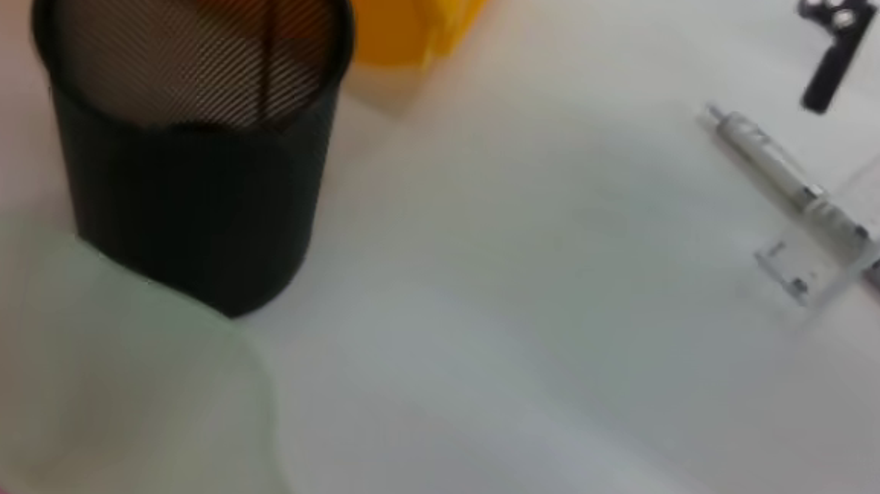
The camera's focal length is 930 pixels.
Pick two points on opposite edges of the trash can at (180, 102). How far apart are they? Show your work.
True size: about 7.4 cm
Endpoints: (47, 72), (328, 136)
Size in the image = sqrt((328 - 47)^2 + (136 - 72)^2) = 288 px
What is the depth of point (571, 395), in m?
0.321
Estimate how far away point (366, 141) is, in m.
0.362
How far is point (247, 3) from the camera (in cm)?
28.9
